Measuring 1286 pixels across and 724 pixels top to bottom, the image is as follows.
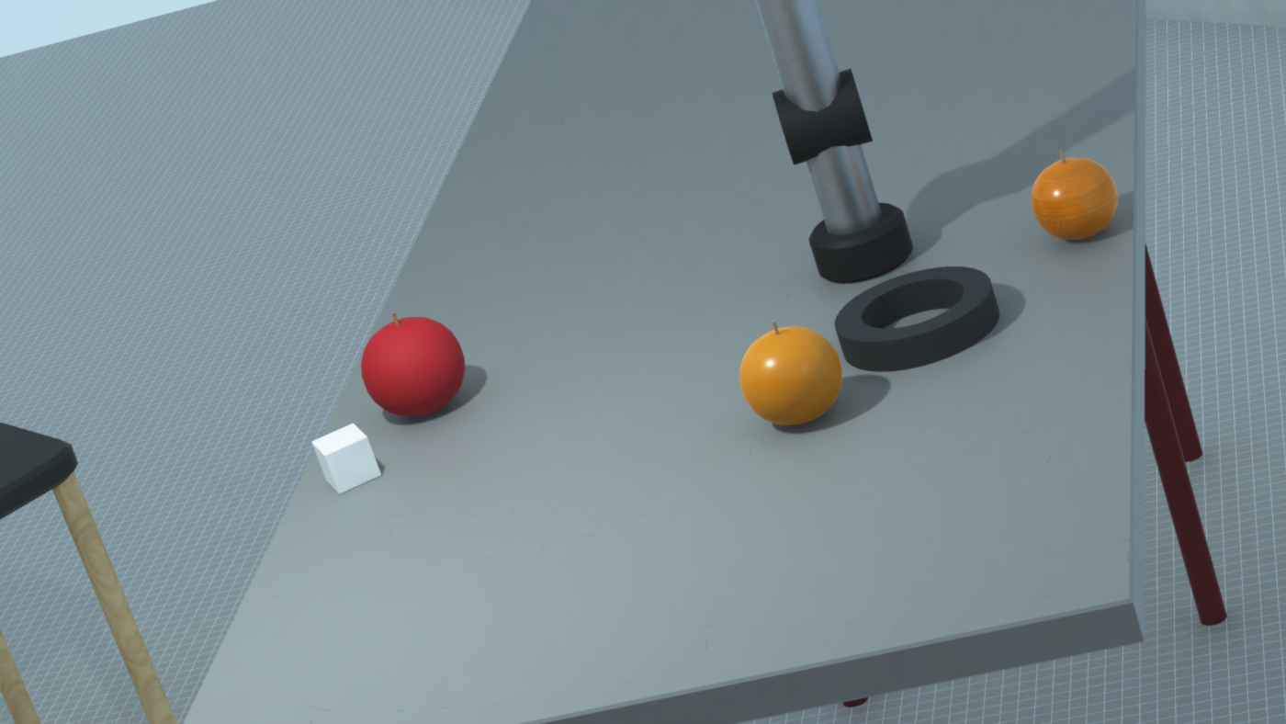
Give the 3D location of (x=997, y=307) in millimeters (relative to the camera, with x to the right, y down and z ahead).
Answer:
(251, -39, 2469)

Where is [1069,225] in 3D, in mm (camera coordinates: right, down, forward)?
(310, -99, 2526)

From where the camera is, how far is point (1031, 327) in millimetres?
2437

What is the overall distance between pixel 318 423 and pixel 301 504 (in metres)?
2.253

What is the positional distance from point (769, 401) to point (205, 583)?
2.149 metres

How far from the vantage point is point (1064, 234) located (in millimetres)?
2536

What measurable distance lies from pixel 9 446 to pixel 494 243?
3.245 ft

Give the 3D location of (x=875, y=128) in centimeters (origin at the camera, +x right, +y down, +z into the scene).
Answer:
(19.4, -19.5, 290.1)

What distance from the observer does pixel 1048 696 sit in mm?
3514

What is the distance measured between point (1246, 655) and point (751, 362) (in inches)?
48.80

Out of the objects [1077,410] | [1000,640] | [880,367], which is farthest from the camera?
[880,367]

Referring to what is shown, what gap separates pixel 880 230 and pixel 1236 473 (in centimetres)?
133.9

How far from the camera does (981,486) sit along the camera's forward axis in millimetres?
2235

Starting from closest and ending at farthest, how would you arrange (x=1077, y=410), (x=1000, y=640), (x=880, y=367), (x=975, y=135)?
1. (x=1000, y=640)
2. (x=1077, y=410)
3. (x=880, y=367)
4. (x=975, y=135)

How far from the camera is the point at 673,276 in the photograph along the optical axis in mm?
2736

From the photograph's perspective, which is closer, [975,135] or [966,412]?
[966,412]

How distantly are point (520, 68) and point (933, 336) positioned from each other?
1020 mm

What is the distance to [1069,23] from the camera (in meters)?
2.990

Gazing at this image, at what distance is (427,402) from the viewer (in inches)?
102.52

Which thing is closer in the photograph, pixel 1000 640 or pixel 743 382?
pixel 1000 640

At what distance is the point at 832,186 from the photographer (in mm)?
2591

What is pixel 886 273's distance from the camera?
260.8cm

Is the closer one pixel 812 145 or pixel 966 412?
pixel 966 412
